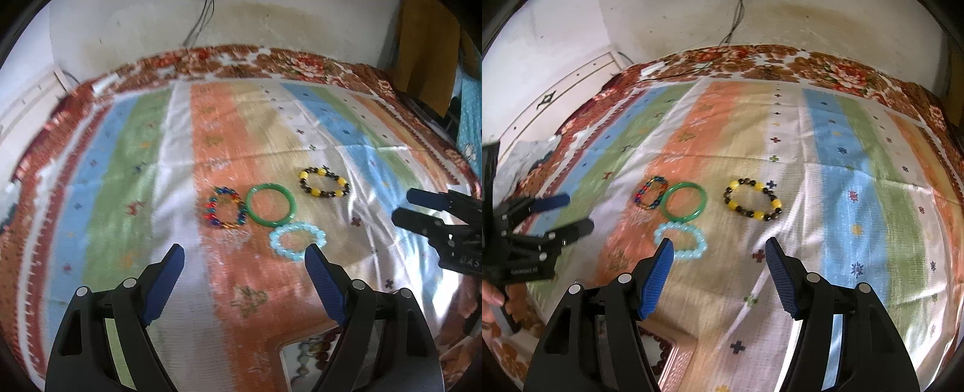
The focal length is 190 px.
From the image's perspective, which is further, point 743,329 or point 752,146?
point 752,146

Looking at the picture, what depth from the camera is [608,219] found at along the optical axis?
0.892 feet

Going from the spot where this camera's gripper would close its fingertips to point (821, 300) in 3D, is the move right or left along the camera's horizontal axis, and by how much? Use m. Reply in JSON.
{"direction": "right", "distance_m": 0.039}

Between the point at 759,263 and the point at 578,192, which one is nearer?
the point at 759,263

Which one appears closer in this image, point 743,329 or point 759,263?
point 743,329

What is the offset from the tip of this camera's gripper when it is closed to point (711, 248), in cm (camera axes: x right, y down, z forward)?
(-1.5, 2.9, 10.1)

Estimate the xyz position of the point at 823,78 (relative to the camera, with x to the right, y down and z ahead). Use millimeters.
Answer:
(400, -474, 543)

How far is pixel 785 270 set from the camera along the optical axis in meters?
0.08

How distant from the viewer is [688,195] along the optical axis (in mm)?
288

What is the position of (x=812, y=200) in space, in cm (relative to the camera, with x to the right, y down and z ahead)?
(13.3, 0.4, 25.0)

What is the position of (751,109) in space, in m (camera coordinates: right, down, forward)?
(0.073, -0.224, 0.426)

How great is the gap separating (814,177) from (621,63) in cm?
136.3

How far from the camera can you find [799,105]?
16.68 inches

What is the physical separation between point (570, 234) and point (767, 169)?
283 mm

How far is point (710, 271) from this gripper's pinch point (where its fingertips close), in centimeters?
9.9

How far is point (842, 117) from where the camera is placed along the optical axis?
382 mm

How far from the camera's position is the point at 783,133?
0.35 meters

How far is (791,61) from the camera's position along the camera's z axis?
23.95 inches

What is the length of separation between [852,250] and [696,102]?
0.52 m

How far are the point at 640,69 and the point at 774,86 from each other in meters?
0.80

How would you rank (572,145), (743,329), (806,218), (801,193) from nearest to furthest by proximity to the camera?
(743,329) < (806,218) < (801,193) < (572,145)

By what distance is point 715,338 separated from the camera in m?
0.16

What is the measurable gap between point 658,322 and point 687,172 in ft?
0.78

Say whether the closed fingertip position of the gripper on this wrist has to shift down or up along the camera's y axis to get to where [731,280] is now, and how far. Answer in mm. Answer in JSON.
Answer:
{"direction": "down", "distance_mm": 60}

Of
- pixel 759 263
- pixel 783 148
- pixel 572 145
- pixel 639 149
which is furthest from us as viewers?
pixel 572 145

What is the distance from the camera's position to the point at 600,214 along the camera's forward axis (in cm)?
28.0

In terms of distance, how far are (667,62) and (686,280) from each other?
3.464 ft
